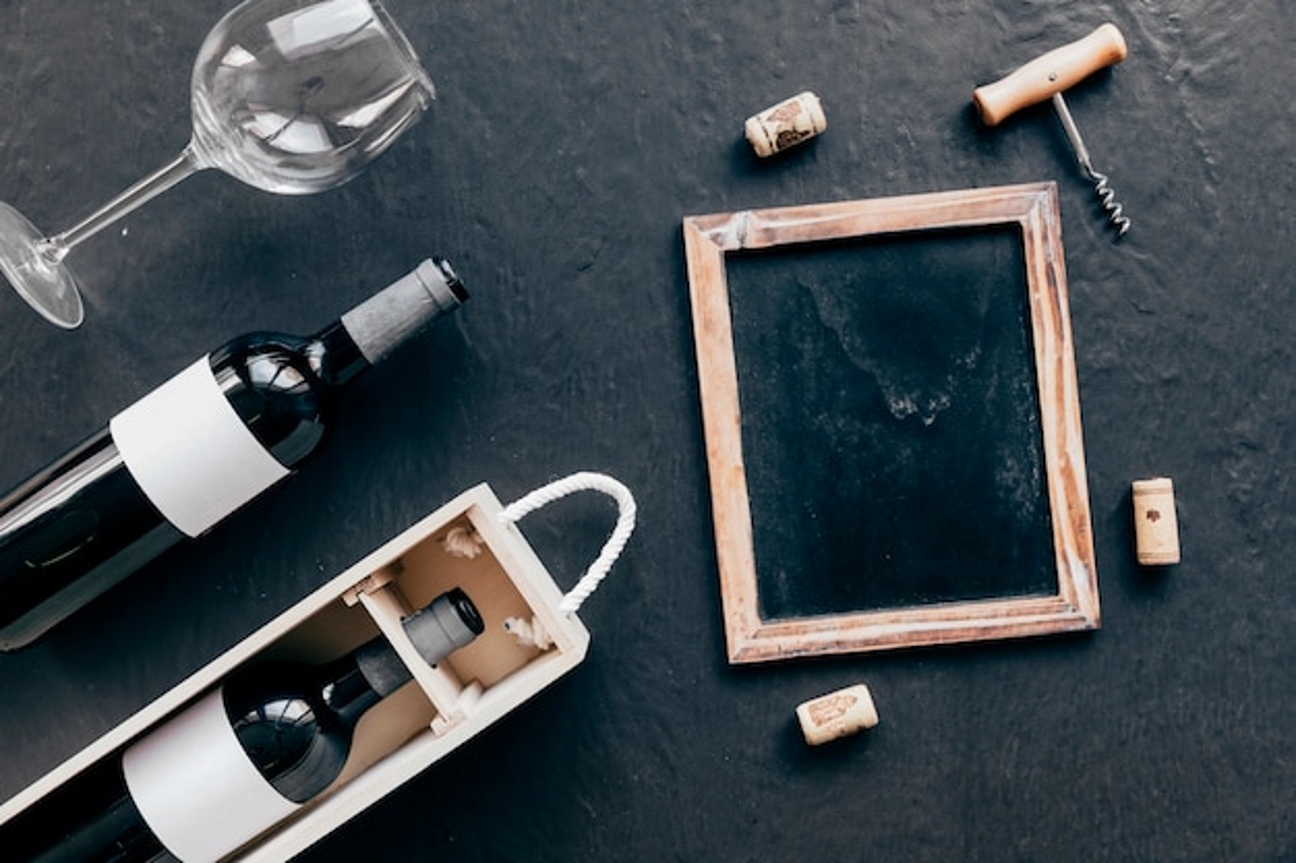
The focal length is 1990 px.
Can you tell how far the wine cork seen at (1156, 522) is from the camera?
Around 1051 millimeters.
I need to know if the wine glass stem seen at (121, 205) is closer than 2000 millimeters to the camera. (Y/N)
Y
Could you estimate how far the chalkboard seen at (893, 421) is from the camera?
Its depth is about 1060 millimeters.
